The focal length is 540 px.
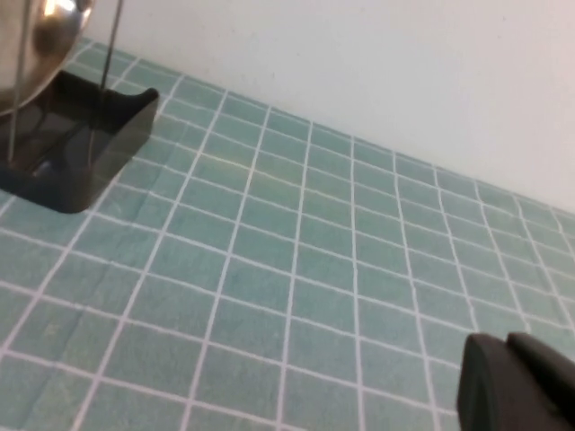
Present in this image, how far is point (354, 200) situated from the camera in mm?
490

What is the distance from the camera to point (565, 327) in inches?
17.74

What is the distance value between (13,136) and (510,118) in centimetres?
46.3

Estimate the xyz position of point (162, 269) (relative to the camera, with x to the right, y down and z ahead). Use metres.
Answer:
(-0.079, 0.027, 0.348)

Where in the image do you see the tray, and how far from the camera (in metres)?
(81, 145), 0.416 metres

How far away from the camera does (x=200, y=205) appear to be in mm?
411

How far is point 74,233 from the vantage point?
347 mm

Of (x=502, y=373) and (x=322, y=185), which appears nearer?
(x=502, y=373)

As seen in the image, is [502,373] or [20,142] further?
[20,142]

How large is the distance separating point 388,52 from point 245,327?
33.3cm

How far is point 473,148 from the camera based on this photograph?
59.1 cm

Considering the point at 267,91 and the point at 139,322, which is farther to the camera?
the point at 267,91

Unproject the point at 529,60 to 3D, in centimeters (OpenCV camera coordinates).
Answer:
(23.5, -16.1, 53.2)

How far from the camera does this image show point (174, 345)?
1.010 ft

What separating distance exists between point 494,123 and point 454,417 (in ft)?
1.133

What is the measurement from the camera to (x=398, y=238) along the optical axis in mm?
468

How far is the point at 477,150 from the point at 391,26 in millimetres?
167

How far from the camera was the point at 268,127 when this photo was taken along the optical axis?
540 mm
